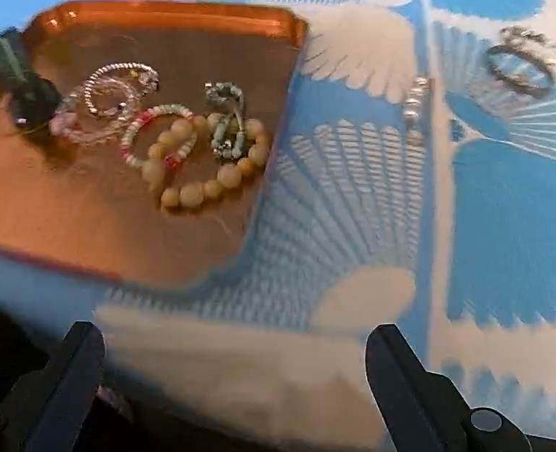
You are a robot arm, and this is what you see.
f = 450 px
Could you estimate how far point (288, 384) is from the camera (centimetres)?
It's 18.8 cm away.
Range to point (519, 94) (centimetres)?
The camera is 28.8 cm from point (519, 94).
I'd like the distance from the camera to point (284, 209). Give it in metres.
Approximately 0.230 m.
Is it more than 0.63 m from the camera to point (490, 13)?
no
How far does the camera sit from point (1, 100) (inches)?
It's roughly 11.5 in from the lens.
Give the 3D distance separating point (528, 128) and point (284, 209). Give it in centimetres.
They're about 18.3 cm apart.
